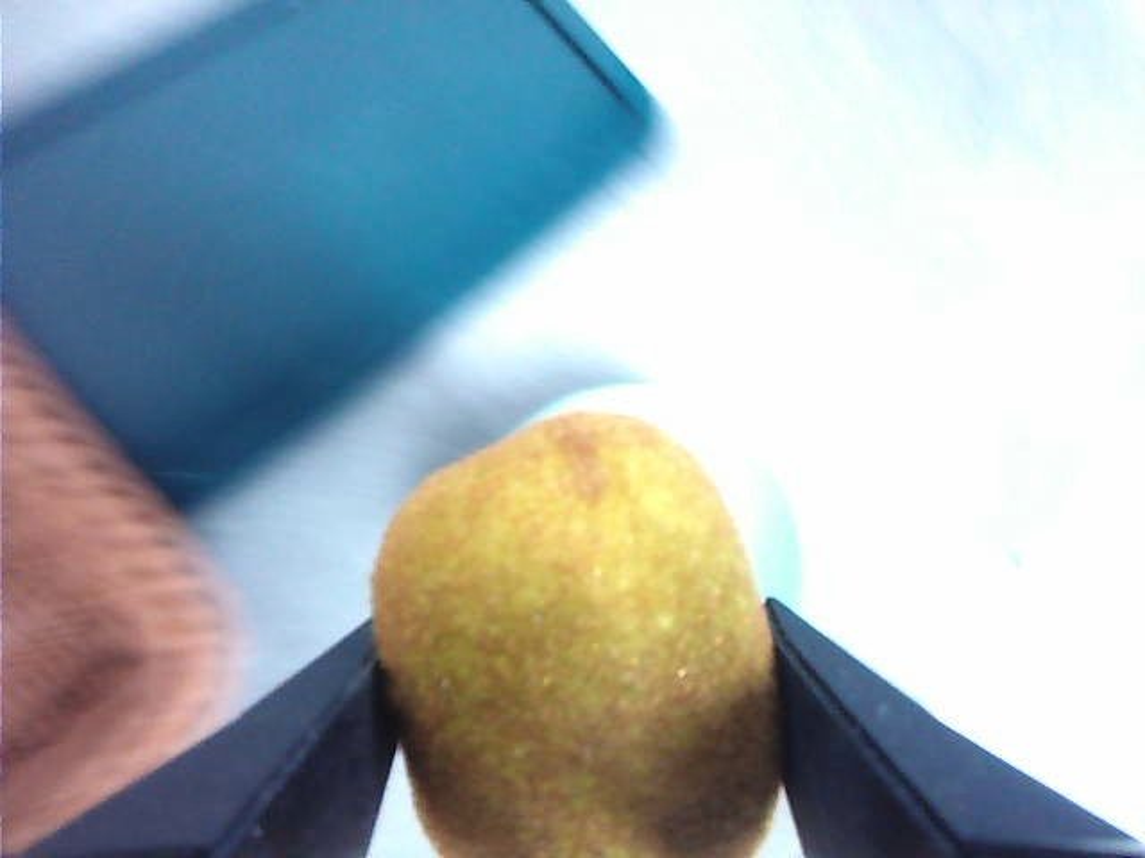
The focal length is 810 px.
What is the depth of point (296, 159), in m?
0.326
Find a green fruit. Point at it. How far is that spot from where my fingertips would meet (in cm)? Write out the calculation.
Where the fingertips would meet: at (592, 625), depth ≈ 12.3 cm
Green fruit: at (569, 624), depth ≈ 9.1 cm
Forward = object depth - fingertip depth = 9.1 - 12.3 = -3.2 cm
Right of the fingertips ≈ -0.3 cm
Down from the fingertips ≈ -0.8 cm
Total distance = sqrt(forward^2 + right^2 + down^2) = sqrt((-3.2)^2 + (-0.3)^2 + (-0.8)^2) = 3.3 cm
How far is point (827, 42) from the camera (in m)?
0.418
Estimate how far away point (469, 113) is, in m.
0.352
